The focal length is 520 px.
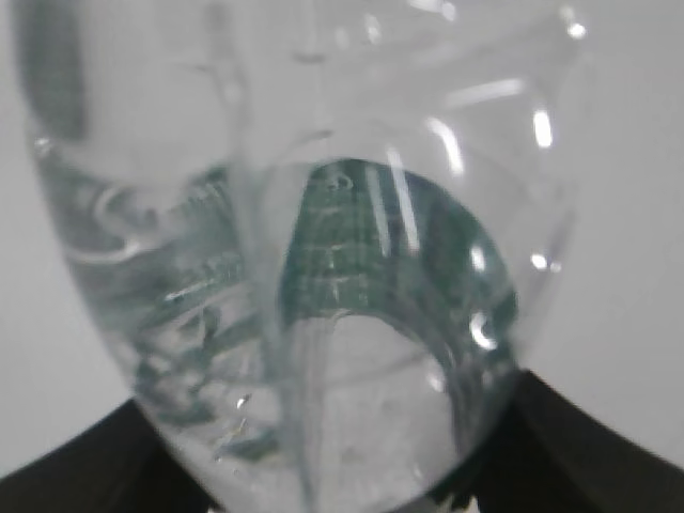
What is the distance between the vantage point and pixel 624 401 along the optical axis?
0.246 m

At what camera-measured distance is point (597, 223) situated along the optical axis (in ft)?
0.856

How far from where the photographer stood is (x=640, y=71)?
0.267 m

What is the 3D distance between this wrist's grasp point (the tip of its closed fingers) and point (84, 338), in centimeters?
34.6

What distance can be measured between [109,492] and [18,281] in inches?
12.58

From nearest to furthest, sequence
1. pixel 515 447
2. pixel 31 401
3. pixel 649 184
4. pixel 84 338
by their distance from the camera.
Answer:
pixel 515 447, pixel 649 184, pixel 31 401, pixel 84 338

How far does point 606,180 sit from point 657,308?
6.6 cm

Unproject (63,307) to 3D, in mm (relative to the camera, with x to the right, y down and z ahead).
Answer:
(-200, 50, 377)

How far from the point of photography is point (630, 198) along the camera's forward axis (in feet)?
0.849

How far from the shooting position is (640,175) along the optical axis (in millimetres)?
259

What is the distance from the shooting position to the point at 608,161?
0.870 ft

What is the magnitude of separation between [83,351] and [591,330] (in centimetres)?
34.9

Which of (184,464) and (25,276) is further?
(25,276)

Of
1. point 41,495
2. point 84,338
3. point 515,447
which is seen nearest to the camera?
point 41,495

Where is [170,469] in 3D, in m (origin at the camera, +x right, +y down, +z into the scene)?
(-0.026, 0.034, 0.078)

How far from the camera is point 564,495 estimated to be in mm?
65

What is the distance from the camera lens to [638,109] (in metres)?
0.264

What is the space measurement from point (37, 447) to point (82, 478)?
33.2 cm

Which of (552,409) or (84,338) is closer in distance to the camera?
(552,409)

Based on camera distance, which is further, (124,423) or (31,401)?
(31,401)

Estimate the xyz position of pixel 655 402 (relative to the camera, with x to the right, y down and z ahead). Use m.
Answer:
(0.142, 0.076, 0.242)

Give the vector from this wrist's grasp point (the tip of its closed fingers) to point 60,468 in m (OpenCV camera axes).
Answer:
(-0.035, 0.004, -0.054)

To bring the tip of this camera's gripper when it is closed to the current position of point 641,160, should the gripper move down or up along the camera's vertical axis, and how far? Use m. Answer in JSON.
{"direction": "up", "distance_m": 0.063}

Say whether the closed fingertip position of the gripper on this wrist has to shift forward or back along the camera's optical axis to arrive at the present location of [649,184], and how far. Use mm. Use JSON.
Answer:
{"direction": "forward", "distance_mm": 135}

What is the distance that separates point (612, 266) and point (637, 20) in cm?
12.8

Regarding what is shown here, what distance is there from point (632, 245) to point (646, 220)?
1.3 centimetres

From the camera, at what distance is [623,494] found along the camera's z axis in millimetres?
61
